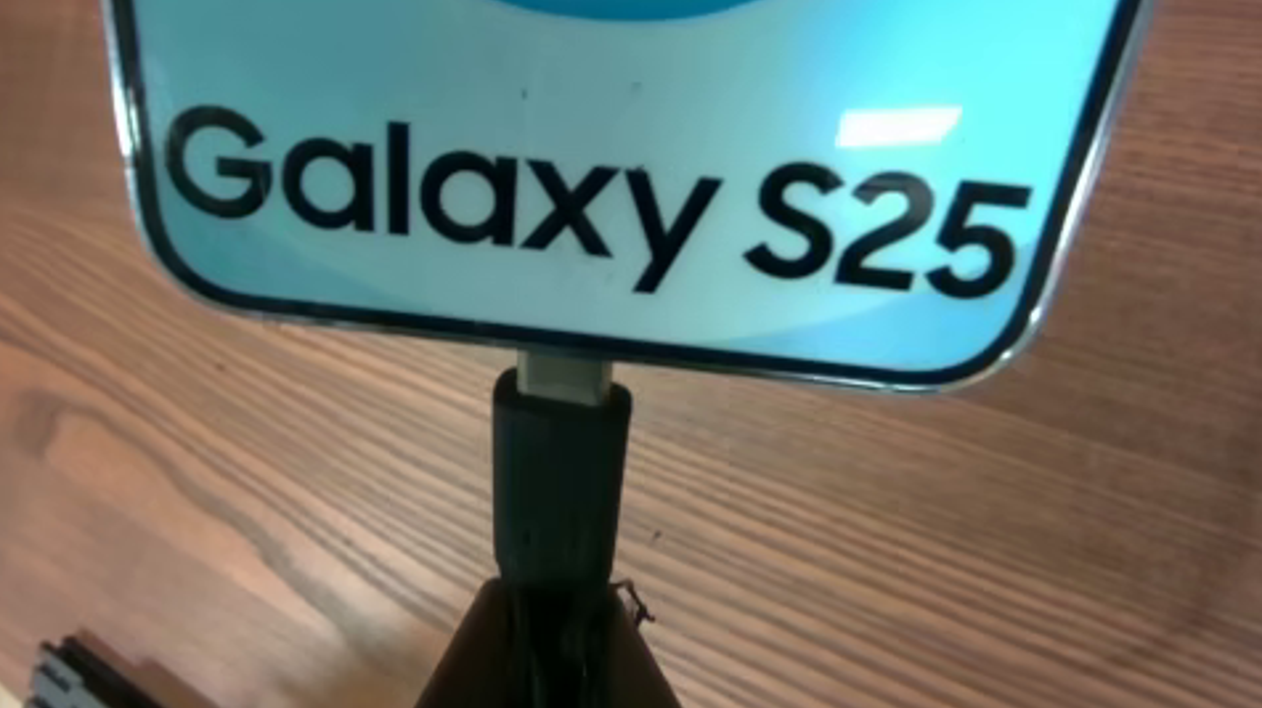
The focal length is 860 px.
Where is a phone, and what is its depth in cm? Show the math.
Position in the image: (640, 94)
Endpoints: (117, 108), (1112, 108)
Size in the image = 1112 - 117 = 995 px
Real size: about 6.8 cm
Distance = focal length * real size / size in the image = 860 * 6.8 / 995 = 5.9 cm
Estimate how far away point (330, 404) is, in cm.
41.7
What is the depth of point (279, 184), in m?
0.063
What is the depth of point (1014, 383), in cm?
27.6
